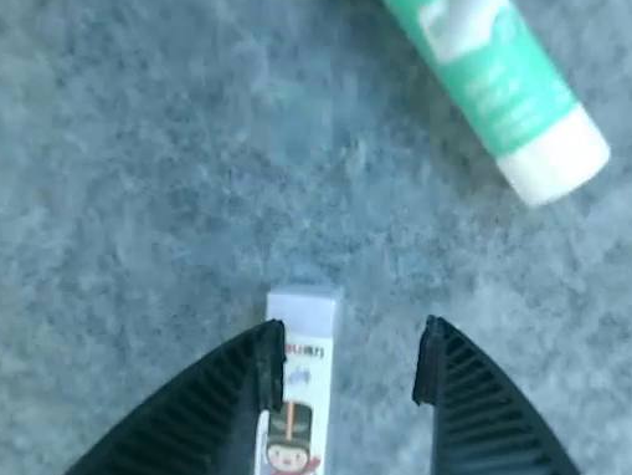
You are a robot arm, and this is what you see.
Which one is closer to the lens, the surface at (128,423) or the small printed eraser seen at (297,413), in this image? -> The surface at (128,423)
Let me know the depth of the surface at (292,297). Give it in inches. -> 4.9 in
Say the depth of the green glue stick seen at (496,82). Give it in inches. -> 4.3 in
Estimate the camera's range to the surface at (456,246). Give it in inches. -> 5.1 in
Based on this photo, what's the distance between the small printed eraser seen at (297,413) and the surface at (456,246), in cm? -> 5.2 cm
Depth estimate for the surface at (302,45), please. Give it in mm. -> 124 mm
